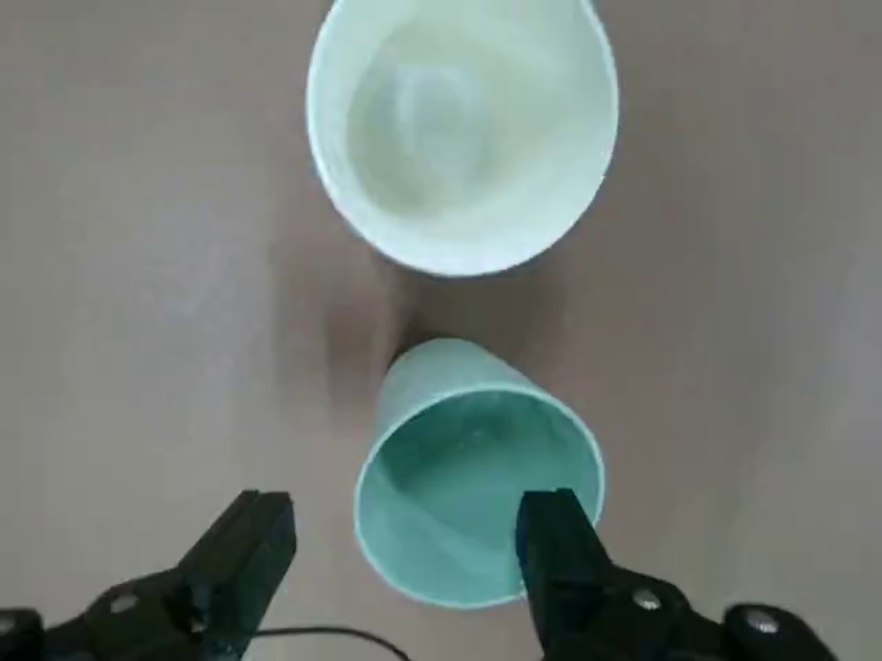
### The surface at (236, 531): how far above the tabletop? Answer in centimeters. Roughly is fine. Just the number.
12

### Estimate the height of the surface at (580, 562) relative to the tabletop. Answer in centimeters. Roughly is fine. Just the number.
14

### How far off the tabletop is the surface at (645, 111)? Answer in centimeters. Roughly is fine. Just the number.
0

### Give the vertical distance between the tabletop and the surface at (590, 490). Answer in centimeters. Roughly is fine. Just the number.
8

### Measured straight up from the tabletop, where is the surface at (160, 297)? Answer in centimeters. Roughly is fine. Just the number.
0

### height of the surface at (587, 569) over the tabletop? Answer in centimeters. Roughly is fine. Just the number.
14

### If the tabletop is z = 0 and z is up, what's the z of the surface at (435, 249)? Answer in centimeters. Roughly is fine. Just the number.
8

